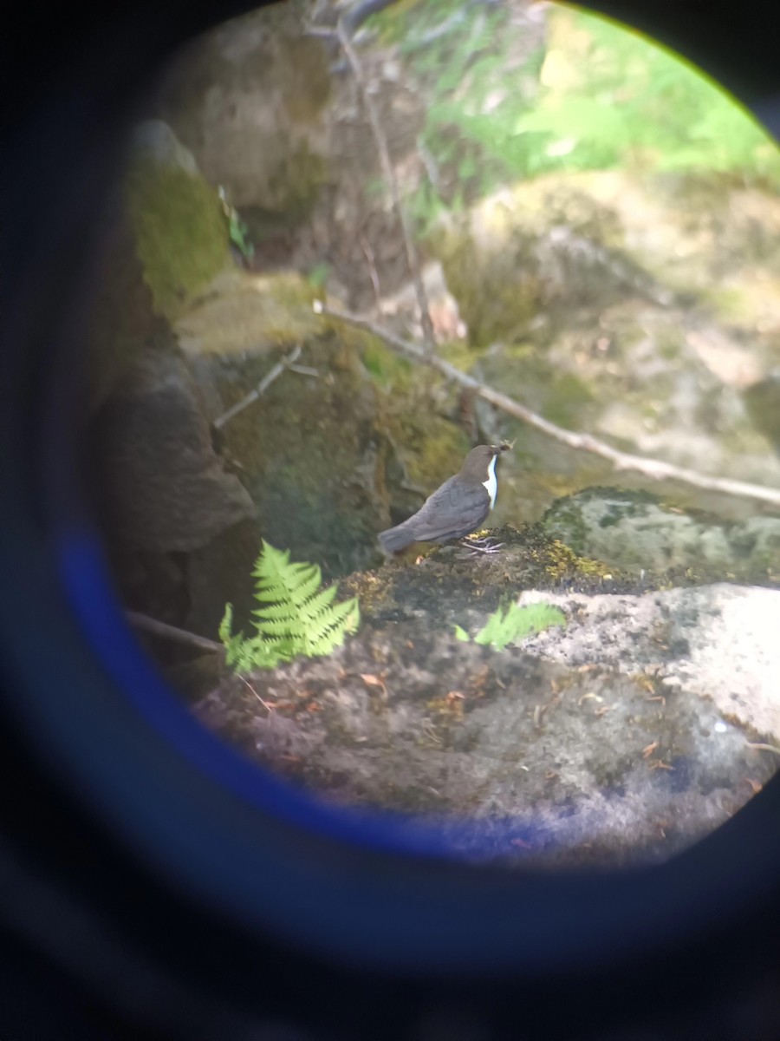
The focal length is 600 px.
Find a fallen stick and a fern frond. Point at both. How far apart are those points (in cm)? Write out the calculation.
Fallen stick: pixel (172, 631), depth ≈ 67.9 cm
Fern frond: pixel (515, 625), depth ≈ 68.3 cm
Offset in the image plane ≈ 38.9 cm
Depth offset = 68.3 − 67.9 = 0.4 cm
Distance = √(offset in the image plane² + depth offset²) = √(38.9² + 0.4²) = 38.9 cm
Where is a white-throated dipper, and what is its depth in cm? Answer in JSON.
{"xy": [451, 504], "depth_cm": 67.2}
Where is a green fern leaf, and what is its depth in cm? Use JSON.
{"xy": [289, 614], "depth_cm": 67.6}
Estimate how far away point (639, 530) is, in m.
0.671
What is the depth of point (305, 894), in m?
0.612
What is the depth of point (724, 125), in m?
0.580
